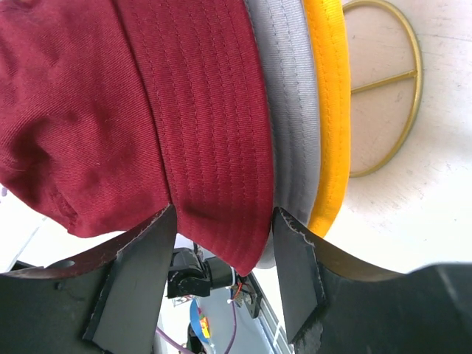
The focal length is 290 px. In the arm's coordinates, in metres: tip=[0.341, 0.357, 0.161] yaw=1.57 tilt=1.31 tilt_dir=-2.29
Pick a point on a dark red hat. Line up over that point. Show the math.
Dark red hat: at (133, 102)
Going straight down, the gripper lands at: (224, 213)
Offset right in the picture: about 0.002 m
Offset up in the picture: about 0.055 m
Picture right, in the arm's axes = (cos(yaw), sin(yaw)) = (cos(1.57), sin(1.57)) = (0.001, 1.000)
Picture up, in the arm's axes = (-sin(yaw), cos(yaw)) = (-1.000, 0.001)
Move = offset right * picture right + offset up * picture up = 0.002 * (0.001, 1.000) + 0.055 * (-1.000, 0.001) = (-0.055, 0.002) m
Goal = tip + move = (0.341, 0.357) + (-0.055, 0.002) = (0.286, 0.359) m
Length of the move = sqrt((-0.055)^2 + 0.002^2) = 0.055 m
Lined up already (within 0.02 m)? 0.055 >= 0.02, so no
